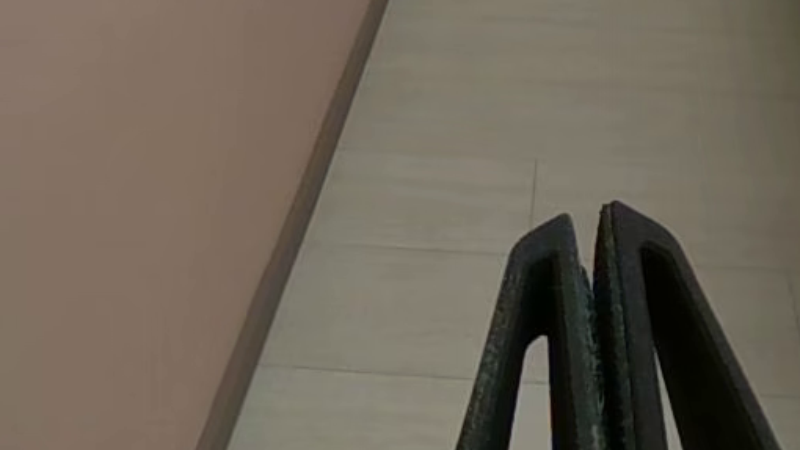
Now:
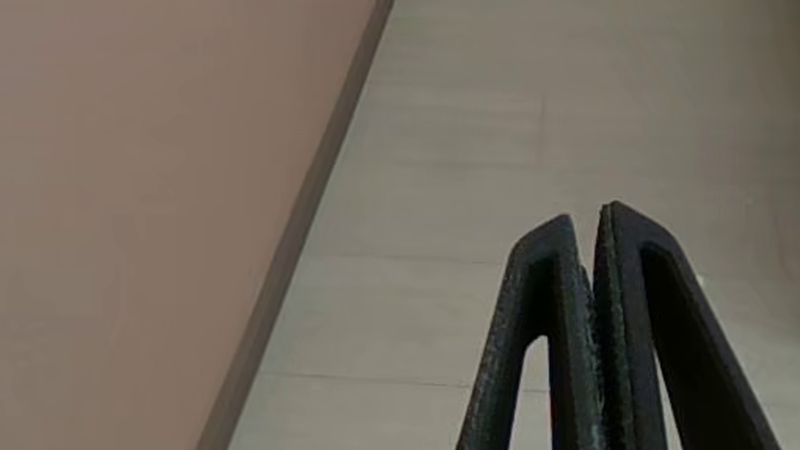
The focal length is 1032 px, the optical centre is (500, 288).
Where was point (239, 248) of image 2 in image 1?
[173, 387]
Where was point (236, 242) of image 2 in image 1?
[168, 381]
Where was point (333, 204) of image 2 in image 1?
[295, 301]
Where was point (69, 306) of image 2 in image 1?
out of view
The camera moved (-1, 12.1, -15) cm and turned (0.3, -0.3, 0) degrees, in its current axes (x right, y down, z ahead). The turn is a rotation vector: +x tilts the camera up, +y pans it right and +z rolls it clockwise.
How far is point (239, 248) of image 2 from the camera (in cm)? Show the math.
In image 1: (173, 387)
Lens distortion: small
Corrected for the turn = (173, 387) rotated by (-0.3, 0.3, 0) degrees = (179, 392)
Disparity in y = 392 - 248 = 144 px
Pixels from centre = 392 - 288 = 104 px
Depth = (focal length * move down - pixels from centre * move ahead) / disparity = (1032 * 12.1 - 104 * (-15)) / 144 = (12487.2 - (-1560)) / 144 = 14047.2 / 144 = 97.6 cm
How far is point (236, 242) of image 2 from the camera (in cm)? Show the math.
In image 1: (168, 381)
Lens distortion: small
Corrected for the turn = (168, 381) rotated by (-0.3, 0.3, 0) degrees = (174, 386)
Disparity in y = 386 - 242 = 144 px
Pixels from centre = 386 - 288 = 98 px
Depth = (focal length * move down - pixels from centre * move ahead) / disparity = (1032 * 12.1 - 98 * (-15)) / 144 = (12487.2 - (-1470)) / 144 = 13957.2 / 144 = 96.9 cm
